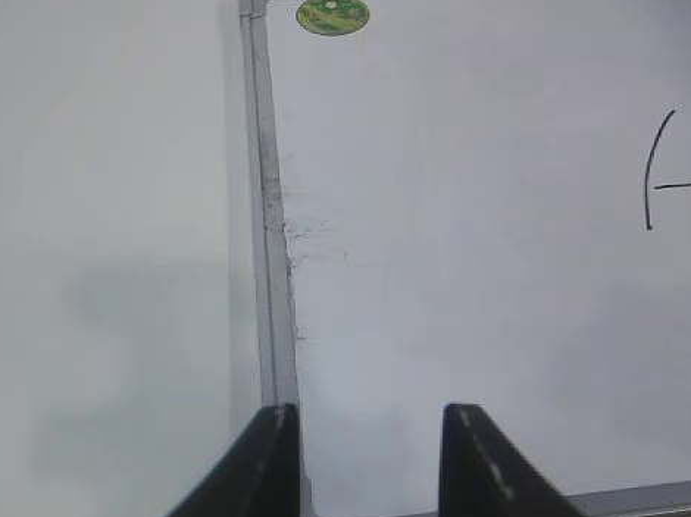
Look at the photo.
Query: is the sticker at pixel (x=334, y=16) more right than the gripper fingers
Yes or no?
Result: No.
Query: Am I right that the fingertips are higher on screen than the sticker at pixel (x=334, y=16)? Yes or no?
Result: No.
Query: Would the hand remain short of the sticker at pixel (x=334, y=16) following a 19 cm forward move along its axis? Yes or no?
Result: Yes.
